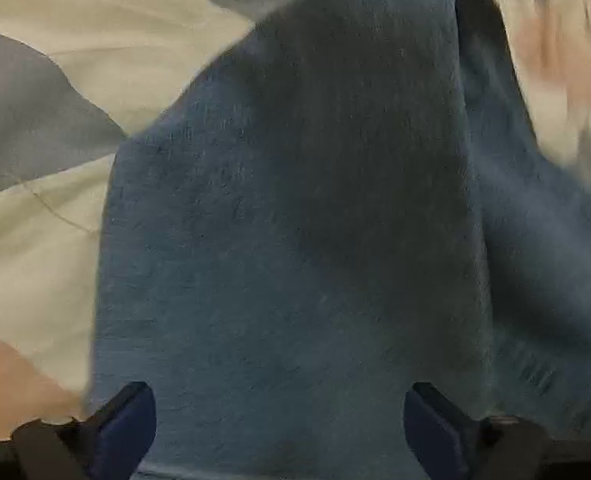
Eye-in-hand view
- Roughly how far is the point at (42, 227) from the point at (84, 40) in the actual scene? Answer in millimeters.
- 106 mm
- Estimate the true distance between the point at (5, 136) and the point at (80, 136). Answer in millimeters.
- 33 mm
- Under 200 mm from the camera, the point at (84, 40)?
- No
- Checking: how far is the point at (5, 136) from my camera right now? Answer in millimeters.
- 220 mm
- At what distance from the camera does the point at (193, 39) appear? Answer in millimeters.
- 293 mm
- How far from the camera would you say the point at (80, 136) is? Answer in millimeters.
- 238 mm
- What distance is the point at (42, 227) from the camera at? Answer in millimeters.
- 211 mm
